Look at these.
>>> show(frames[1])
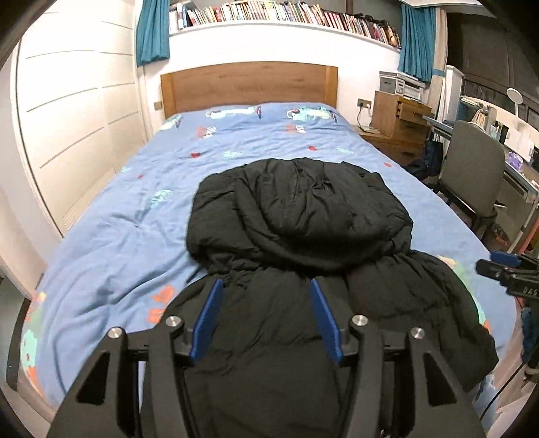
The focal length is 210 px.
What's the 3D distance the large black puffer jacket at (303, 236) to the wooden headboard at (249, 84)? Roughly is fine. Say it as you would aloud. One thousand six hundred ninety-nine millimetres
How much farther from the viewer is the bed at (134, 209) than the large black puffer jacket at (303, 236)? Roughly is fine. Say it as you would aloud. Two hundred nine millimetres
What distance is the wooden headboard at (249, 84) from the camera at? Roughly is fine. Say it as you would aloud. One thousand four hundred sixty-two millimetres
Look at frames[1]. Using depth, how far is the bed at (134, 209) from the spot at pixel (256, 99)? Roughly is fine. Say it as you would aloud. One thousand five hundred two millimetres
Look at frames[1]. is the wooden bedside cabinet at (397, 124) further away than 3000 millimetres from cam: No
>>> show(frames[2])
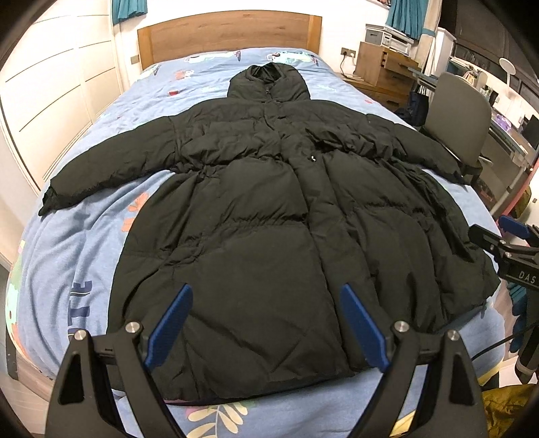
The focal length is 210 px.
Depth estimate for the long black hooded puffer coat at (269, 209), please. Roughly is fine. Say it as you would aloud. Two hundred thirty-six millimetres
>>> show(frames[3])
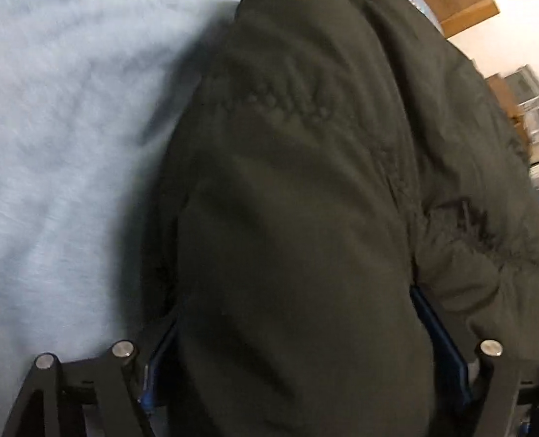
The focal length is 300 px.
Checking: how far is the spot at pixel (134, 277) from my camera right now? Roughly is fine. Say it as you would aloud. One hundred three millimetres
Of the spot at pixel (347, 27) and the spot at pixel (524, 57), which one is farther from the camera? The spot at pixel (524, 57)
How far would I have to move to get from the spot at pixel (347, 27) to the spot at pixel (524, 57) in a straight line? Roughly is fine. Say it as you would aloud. Two thousand forty-five millimetres
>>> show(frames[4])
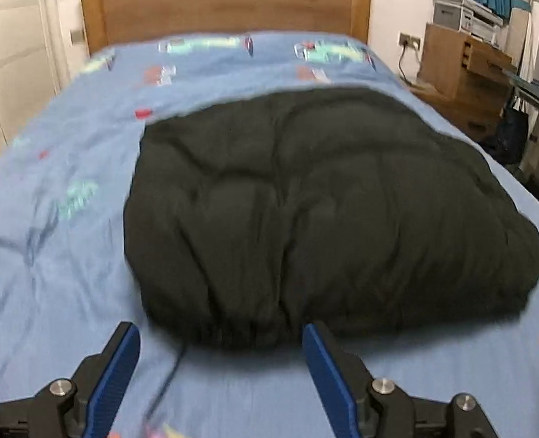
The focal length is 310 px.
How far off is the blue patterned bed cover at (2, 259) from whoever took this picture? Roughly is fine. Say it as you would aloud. Two hundred eighty-seven millimetres
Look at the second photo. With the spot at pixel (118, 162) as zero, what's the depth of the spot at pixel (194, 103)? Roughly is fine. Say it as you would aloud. Two hundred sixty-eight millimetres
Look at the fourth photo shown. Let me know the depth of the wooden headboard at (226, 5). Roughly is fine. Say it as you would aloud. One thousand three hundred thirteen millimetres
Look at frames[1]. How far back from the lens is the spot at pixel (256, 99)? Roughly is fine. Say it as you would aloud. One thousand five hundred fifty-three millimetres
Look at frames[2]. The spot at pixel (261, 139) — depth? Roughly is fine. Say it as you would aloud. Three hundred fifty-five millimetres
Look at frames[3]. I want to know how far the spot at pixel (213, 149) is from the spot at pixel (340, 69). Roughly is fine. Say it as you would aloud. Fifty millimetres
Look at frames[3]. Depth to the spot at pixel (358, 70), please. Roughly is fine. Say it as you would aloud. Ninety-five millimetres
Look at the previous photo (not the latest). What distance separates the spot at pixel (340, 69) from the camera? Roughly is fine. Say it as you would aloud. Ninety-two millimetres
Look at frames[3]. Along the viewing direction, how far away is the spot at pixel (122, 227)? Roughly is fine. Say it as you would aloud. One hundred four millimetres
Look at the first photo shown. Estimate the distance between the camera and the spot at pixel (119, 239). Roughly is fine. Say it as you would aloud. Four hundred twenty-eight millimetres
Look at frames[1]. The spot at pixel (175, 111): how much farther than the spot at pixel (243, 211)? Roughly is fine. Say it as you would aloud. One thousand one hundred fifty-six millimetres
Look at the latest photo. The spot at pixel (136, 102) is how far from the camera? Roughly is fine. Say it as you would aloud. Seven hundred forty-six millimetres
